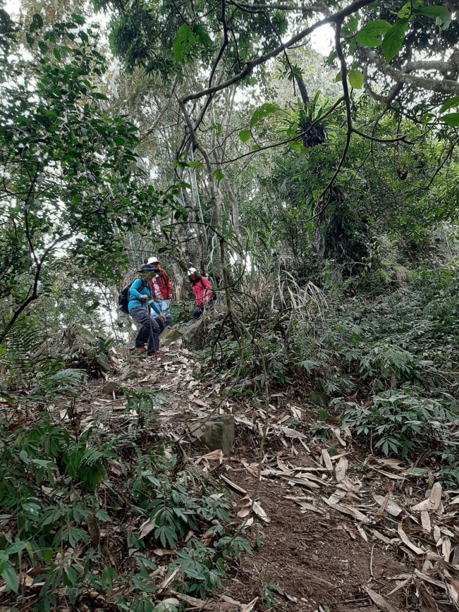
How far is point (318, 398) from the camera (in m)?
4.137
